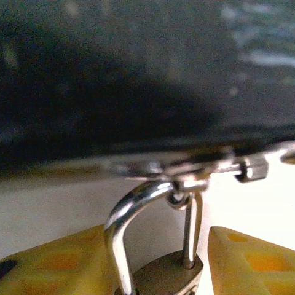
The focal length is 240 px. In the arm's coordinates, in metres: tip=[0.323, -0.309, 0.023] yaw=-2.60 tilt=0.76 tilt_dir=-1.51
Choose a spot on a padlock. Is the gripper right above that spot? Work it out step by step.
Padlock: at (167, 275)
Spot straight below the gripper: (154, 234)
Error right in the picture ≈ 0.001 m
Error up in the picture ≈ -0.014 m
Picture right, in the arm's axes = (cos(yaw), sin(yaw)) = (cos(-2.60), sin(-2.60)) = (-0.857, -0.516)
Picture up, in the arm's axes = (-sin(yaw), cos(yaw)) = (0.516, -0.857)
Move = error right × picture right + error up × picture up = 0.001 × (-0.857, -0.516) + (-0.014) × (0.516, -0.857) = (-0.008, 0.011) m
New position = tip + move = (0.323, -0.309) + (-0.008, 0.011) = (0.315, -0.298) m
Length of the move = √((-0.008)² + 0.011²) = 0.014 m
Lined up (within 0.02 m)? 0.014 < 0.02, so yes
